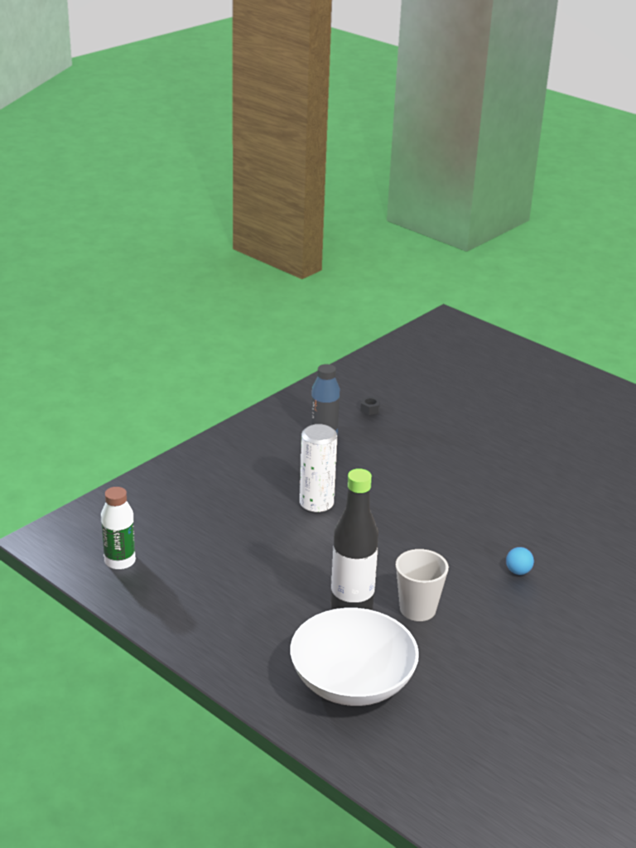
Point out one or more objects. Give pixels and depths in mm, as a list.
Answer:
- cup (420, 583): 1755 mm
- can (318, 468): 1961 mm

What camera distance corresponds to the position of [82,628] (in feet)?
10.19

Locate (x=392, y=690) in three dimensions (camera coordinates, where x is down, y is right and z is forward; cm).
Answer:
(33.4, 9.3, 162.0)

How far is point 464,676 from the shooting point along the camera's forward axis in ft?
5.62

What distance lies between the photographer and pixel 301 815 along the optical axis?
265.3 cm

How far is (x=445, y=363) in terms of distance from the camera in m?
2.42

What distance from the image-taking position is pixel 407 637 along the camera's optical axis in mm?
1707

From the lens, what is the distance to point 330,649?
68.25 inches

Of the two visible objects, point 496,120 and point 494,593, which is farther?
point 496,120

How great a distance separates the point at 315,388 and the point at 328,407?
3.7 cm

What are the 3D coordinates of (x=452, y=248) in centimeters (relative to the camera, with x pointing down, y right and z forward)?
(-67.7, 52.0, 499.2)

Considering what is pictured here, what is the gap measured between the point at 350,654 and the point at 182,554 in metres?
0.32

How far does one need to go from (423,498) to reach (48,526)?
0.58m

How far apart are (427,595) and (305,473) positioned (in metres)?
0.31

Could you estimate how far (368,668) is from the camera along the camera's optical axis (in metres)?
1.72

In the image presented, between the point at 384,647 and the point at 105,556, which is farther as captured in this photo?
the point at 105,556

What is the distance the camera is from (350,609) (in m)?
1.74

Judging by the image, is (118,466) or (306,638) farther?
(118,466)
